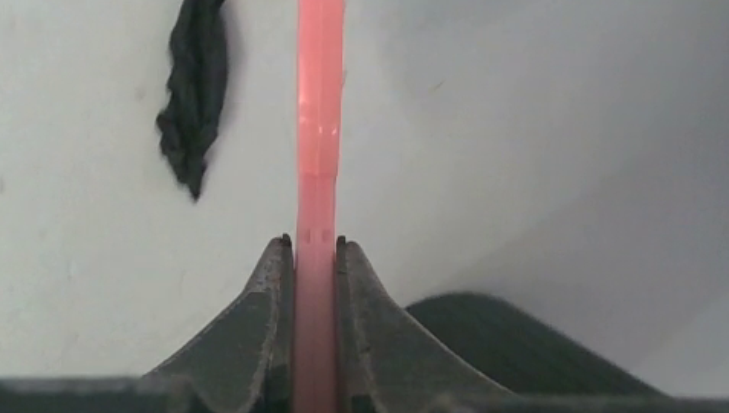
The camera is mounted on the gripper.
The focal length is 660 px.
(1) How far does the spot at pixel 119,80 lie from the point of view of this shot? No need to be exact.
Solution: 0.30 m
(2) How far does the spot at pixel 443,199 lie from the point of view of this shot? No need to be exact.
Solution: 0.41 m
(3) How far does the spot at pixel 690,377 lie from the point of view of this shot? No need to be exact.
Solution: 0.57 m
(4) How far does the spot at pixel 612,158 lie from the point of view of this shot? No need to be exact.
Solution: 0.45 m
(5) How far does the spot at pixel 447,170 lie from the point of view of this shot? No need to be exact.
Solution: 0.40 m
